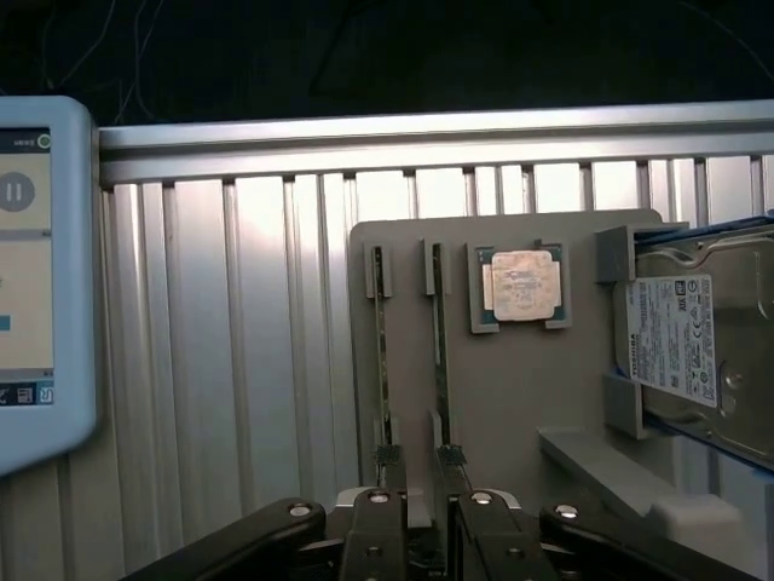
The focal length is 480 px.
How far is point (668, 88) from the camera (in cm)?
116.6
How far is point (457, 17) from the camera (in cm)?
112.7
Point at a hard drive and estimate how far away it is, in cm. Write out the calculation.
Position in the image: (694, 317)
Endpoints: (694, 229), (694, 436)
Apparent size = 436 − 229 = 207 px
Actual size ≈ 10.3 cm
Distance = focal length × actual size / apparent size = 480 × 10.3 / 207 = 23.9 cm
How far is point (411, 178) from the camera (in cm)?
32.2
